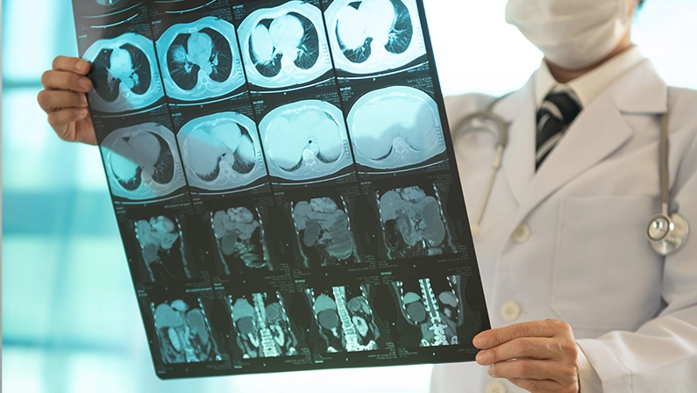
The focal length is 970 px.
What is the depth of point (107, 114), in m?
1.075
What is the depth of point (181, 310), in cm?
109.6
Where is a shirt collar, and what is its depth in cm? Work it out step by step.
Pixel: (588, 79)
Opposite edges: (535, 93), (643, 60)
Apparent size = sqrt((643 - 535)**2 + (93 - 60)**2) = 113 px
Real size ~ 14.2 cm
Depth = focal length * real size / apparent size = 970 * 14.2 / 113 = 121.9 cm
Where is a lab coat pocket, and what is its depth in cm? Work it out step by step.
Pixel: (607, 263)
Opposite edges: (605, 196), (608, 330)
Apparent size = sqrt((608 - 605)**2 + (330 - 196)**2) = 134 px
Real size ~ 15.5 cm
Depth = focal length * real size / apparent size = 970 * 15.5 / 134 = 112.2 cm
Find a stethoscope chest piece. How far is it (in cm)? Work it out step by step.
Pixel: (667, 232)
Opposite edges: (652, 247), (683, 217)
Apparent size = sqrt((683 - 652)**2 + (247 - 217)**2) = 43 px
Real size ~ 4.7 cm
Depth = focal length * real size / apparent size = 970 * 4.7 / 43 = 106.0 cm
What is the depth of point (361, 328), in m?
1.033
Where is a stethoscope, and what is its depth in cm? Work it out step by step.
Pixel: (658, 225)
Opposite edges: (453, 129), (686, 220)
Apparent size = sqrt((686 - 453)**2 + (220 - 129)**2) = 250 px
Real size ~ 27.9 cm
Depth = focal length * real size / apparent size = 970 * 27.9 / 250 = 108.3 cm
